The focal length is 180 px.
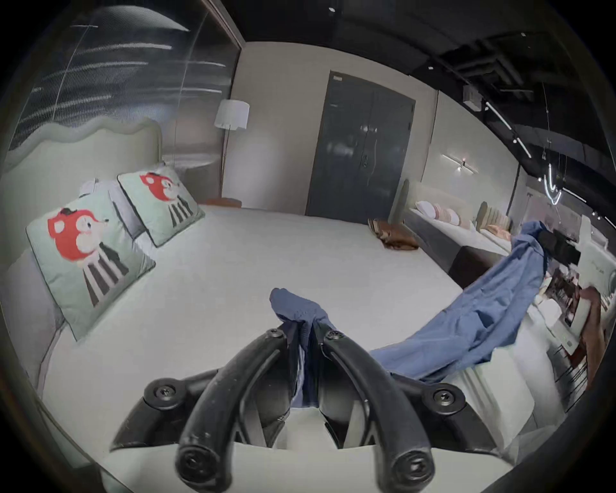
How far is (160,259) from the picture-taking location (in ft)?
1.847

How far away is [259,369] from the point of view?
6.3 centimetres

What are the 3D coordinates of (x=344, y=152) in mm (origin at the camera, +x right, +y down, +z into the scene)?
(542, -1405, 2475)

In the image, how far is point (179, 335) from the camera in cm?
34.2

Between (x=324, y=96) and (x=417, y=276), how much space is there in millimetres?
2641

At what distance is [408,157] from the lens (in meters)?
2.516

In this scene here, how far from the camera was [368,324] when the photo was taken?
19.35 inches

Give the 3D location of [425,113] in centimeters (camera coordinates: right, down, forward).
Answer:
(196.9, -223.2, 211.2)

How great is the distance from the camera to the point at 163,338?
0.318 m

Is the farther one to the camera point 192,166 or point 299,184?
point 299,184

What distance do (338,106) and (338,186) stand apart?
124.5 centimetres

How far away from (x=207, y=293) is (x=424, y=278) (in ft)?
3.013

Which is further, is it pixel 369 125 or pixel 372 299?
pixel 369 125

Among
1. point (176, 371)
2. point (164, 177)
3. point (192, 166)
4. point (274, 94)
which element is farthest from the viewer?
point (274, 94)

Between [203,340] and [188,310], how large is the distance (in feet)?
0.363

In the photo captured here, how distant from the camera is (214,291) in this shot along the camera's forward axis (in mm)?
503

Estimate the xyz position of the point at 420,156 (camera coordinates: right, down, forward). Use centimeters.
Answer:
(191.2, -153.3, 249.0)

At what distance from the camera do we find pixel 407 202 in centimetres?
264.6

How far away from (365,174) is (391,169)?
47.1cm

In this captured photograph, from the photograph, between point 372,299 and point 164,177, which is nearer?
point 372,299

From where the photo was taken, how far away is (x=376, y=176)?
2.670 meters

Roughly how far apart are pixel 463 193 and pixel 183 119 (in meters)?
4.655

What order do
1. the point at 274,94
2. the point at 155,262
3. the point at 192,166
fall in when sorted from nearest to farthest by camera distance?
the point at 155,262 → the point at 192,166 → the point at 274,94
